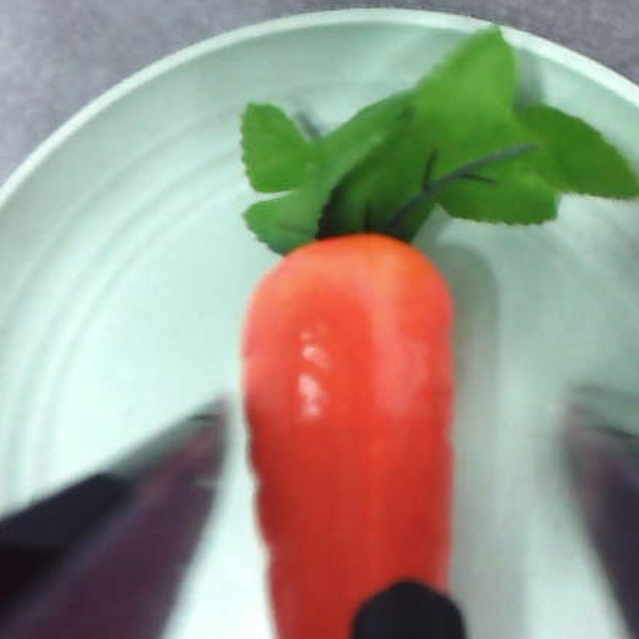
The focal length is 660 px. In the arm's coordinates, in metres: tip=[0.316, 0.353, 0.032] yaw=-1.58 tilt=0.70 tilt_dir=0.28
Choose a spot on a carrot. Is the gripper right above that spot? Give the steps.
Carrot: at (349, 405)
Where the gripper would land: (396, 411)
Gap right in the picture: about -0.003 m
Gap up in the picture: about -0.001 m
Picture right, in the arm's axes = (cos(yaw), sin(yaw)) = (cos(-1.58), sin(-1.58)) = (-0.009, -1.000)
Picture up, in the arm's axes = (-sin(yaw), cos(yaw)) = (1.000, -0.009)
Move = gap right * picture right + gap up * picture up = -0.003 * (-0.009, -1.000) + (-0.001) * (1.000, -0.009) = (-0.001, 0.003) m
Goal = tip + move = (0.316, 0.353) + (-0.001, 0.003) = (0.315, 0.356) m
Distance to move = sqrt((-0.001)^2 + 0.003^2) = 0.003 m
Lined up (within 0.02 m)? 0.003 < 0.02, so yes
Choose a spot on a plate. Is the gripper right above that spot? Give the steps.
Plate: at (77, 301)
Where the gripper would land: (396, 411)
Gap right in the picture: about -0.086 m
Gap up in the picture: about 0.030 m
Picture right, in the arm's axes = (cos(yaw), sin(yaw)) = (cos(-1.58), sin(-1.58)) = (-0.009, -1.000)
Picture up, in the arm's axes = (-sin(yaw), cos(yaw)) = (1.000, -0.009)
Move = gap right * picture right + gap up * picture up = -0.086 * (-0.009, -1.000) + 0.030 * (1.000, -0.009) = (0.031, 0.086) m
Goal = tip + move = (0.316, 0.353) + (0.031, 0.086) = (0.347, 0.439) m
Distance to move = sqrt(0.031^2 + 0.086^2) = 0.091 m
Lined up (within 0.02 m)? 0.091 >= 0.02, so no
